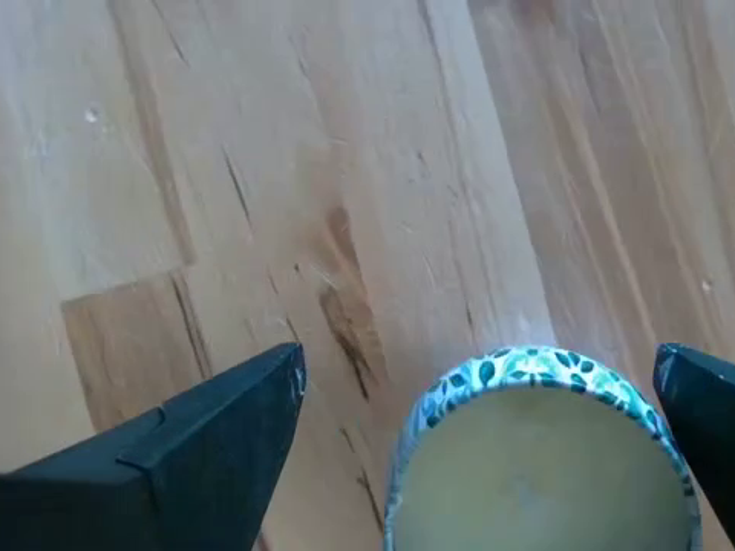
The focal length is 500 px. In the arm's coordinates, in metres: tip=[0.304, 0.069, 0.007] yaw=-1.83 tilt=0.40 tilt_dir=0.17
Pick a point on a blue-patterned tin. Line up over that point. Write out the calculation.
Blue-patterned tin: pixel (539, 450)
Spot straight below the gripper: (491, 360)
Gap right in the image: about 0.011 m
Gap up in the image: about -0.017 m
Image right, in the arm's axes = (cos(yaw), sin(yaw)) = (cos(-1.83), sin(-1.83)) = (-0.256, -0.967)
Image up, in the arm's axes = (-sin(yaw), cos(yaw)) = (0.967, -0.256)
Move = gap right * image right + gap up * image up = 0.011 * (-0.256, -0.967) + (-0.017) * (0.967, -0.256) = (-0.019, -0.006) m
New position = tip + move = (0.304, 0.069) + (-0.019, -0.006) = (0.285, 0.063) m
Distance to move = sqrt((-0.019)^2 + (-0.006)^2) = 0.01992 m
Lined up already (within 0.02 m)? 0.01992 < 0.02, so yes
